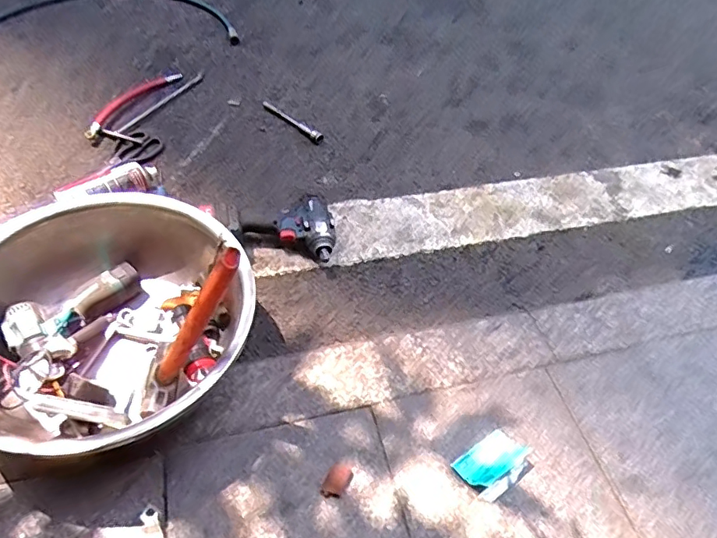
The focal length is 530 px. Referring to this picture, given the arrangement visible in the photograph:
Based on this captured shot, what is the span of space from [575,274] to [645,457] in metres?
0.343

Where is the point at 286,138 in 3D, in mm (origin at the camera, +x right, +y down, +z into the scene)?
(-161, -291, 1181)

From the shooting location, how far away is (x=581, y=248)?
1.032 m

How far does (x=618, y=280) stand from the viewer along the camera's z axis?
98.7cm

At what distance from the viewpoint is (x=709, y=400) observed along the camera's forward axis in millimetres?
837

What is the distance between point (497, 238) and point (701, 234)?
426mm

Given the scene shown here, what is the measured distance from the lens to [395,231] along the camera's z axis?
1.023 metres

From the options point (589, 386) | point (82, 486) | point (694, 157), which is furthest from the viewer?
point (694, 157)

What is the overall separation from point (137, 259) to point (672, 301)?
95.9cm

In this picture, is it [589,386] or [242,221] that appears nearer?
[589,386]

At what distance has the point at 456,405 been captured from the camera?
0.812m

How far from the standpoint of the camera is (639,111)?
51.93 inches

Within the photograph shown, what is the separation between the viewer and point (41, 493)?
67.4cm

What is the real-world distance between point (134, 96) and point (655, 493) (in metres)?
1.255

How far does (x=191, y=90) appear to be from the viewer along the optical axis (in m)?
1.290

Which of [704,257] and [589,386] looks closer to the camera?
[589,386]

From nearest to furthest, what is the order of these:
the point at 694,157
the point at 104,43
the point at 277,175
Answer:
the point at 277,175 < the point at 694,157 < the point at 104,43

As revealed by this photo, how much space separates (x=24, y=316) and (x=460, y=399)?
657 mm

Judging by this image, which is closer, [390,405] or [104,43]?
[390,405]

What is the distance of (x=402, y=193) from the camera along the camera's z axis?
3.584 feet

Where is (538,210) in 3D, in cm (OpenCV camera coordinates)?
(37.0, -11.9, 108.6)

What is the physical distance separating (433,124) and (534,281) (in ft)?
1.558

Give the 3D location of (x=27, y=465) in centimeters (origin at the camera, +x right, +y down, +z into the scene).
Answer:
(-43.5, 25.8, 69.6)
